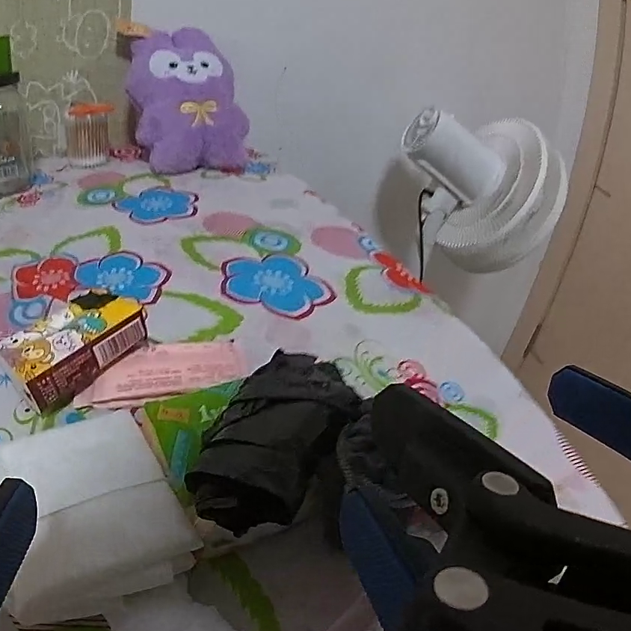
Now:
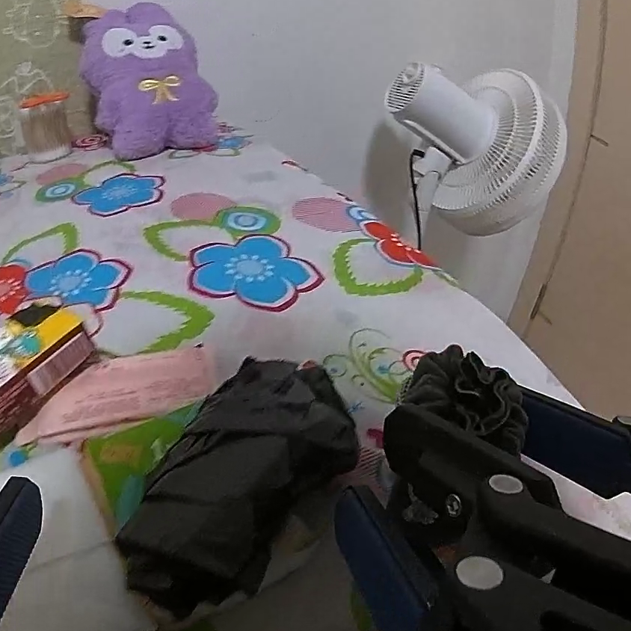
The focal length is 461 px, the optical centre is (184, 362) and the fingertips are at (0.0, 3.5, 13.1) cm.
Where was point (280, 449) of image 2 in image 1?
[314, 410]
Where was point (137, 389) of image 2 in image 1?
[180, 369]
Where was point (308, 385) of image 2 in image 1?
[325, 373]
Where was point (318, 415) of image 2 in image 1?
[337, 389]
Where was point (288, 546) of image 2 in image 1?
[306, 494]
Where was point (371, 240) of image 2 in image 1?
[378, 268]
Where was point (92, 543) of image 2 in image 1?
[148, 479]
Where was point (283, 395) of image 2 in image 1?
[309, 376]
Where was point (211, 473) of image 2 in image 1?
[263, 426]
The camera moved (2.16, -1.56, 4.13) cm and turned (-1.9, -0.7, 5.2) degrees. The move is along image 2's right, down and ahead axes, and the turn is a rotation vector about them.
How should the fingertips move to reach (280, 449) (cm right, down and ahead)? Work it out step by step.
In image 1: (314, 410)
Lens distortion: small
Without the rotation = (314, 410) rotated by (1.9, 0.7, -5.2) degrees = (323, 383)
Parallax in y = 383 - 449 = -66 px
Pixels from centre = 383 - 362 = 21 px
Depth = (focal length · move down - pixels from centre · move ahead) / parallax = (461 · (-1.56) - 21 · 4.13) / (-66) = (-719.16 - 86.73) / (-66) = -805.89 / (-66) = 12.2 cm
Right of the camera = (x - centre x) · depth / focal length = (280 - 184) · 12.2 / 461 = 2.5 cm
Down from the camera = (y - centre y) · depth / focal length = (449 - 362) · 12.2 / 461 = 2.3 cm
Offset = (right, down, depth) - fingertips = (2.5, 2.3, 12.2) - (0.0, 3.5, 13.1) = (2.5, -1.2, -0.9) cm
Between the fingers? maybe
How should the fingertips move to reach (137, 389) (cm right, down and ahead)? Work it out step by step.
In image 1: (180, 369)
Lens distortion: small
Without the rotation = (180, 369) rotated by (1.9, 0.7, -5.2) degrees = (186, 354)
Parallax in x = 186 - 137 = 49 px
Pixels from centre = 186 - 184 = 2 px
Depth = (focal length · move right - pixels from centre · move ahead) / parallax = (461 · 2.16 - 2 · 4.13) / 49 = (995.76 - 8.26) / 49 = 987.5 / 49 = 20.2 cm
Right of the camera = (x - centre x) · depth / focal length = (137 - 184) · 20.2 / 461 = -2.1 cm
Down from the camera = (y - centre y) · depth / focal length = (389 - 362) · 20.2 / 461 = 1.2 cm
Offset = (right, down, depth) - fingertips = (-2.1, 1.2, 20.2) - (0.0, 3.5, 13.1) = (-2.1, -2.3, 7.1) cm
Between the fingers? no
